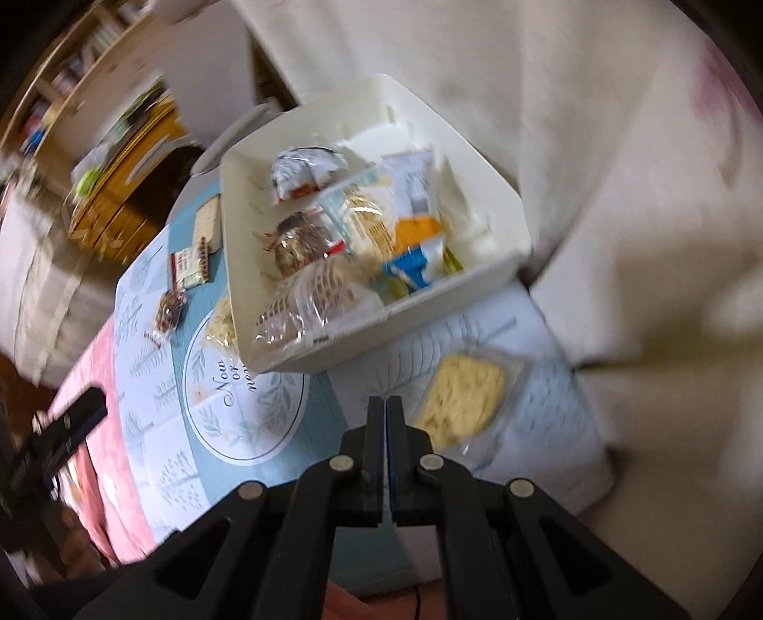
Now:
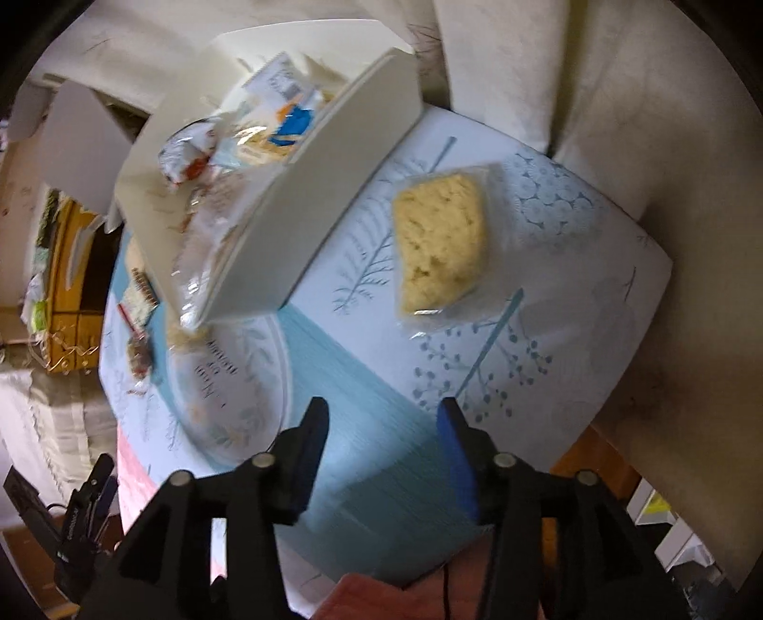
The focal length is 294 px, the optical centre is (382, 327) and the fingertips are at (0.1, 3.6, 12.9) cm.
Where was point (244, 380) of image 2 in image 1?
[258, 401]
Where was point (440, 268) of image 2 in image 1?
[447, 428]
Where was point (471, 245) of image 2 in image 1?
[475, 426]
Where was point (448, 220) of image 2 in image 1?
[472, 400]
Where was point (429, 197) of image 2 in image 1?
[469, 373]
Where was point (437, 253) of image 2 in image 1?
[451, 416]
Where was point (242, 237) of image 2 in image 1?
[328, 340]
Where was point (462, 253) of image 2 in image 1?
[466, 429]
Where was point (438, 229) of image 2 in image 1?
[461, 402]
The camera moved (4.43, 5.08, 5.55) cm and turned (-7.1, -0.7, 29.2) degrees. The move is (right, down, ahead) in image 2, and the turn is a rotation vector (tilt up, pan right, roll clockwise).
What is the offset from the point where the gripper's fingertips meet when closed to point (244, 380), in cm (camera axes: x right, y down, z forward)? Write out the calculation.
In image 1: (258, 401)
Lens distortion: too large to triangulate
Estimated depth ≈ 24.7 cm
Right of the camera ≈ -12.8 cm
Down from the camera ≈ 4.9 cm
From the fingertips = (right, down, depth) − fingertips = (-12.8, 4.9, 24.7) − (0.1, 3.6, 12.9) = (-12.9, 1.3, 11.8) cm
Is that point where the fingertips would close? no
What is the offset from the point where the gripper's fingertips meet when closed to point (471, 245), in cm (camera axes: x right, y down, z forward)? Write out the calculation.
In image 1: (475, 426)
Lens distortion: too large to triangulate
Estimated depth ≈ 15.5 cm
Right of the camera ≈ 5.0 cm
Down from the camera ≈ -4.6 cm
From the fingertips = (right, down, depth) − fingertips = (5.0, -4.6, 15.5) − (0.1, 3.6, 12.9) = (4.9, -8.2, 2.6) cm
Is that point where the fingertips would close? no
